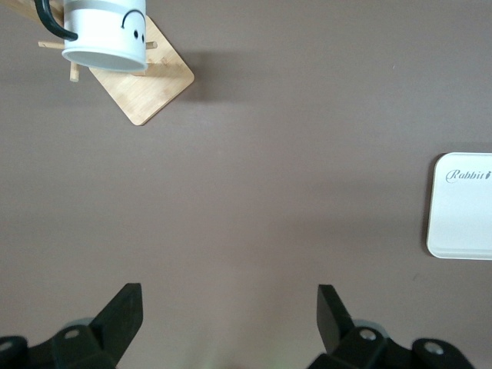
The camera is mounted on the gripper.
Along its own axes, the gripper should go toward the black handle at (55, 30) by 185 mm left and 209 mm up.
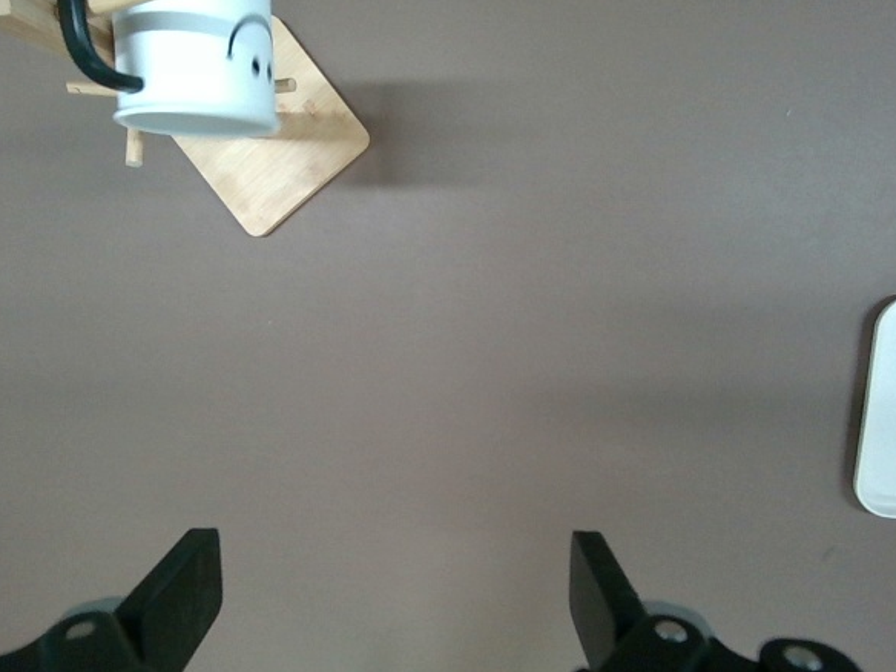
Along its own axes, the gripper should go toward the cup at (191, 74) by 118 mm left and 188 mm up.
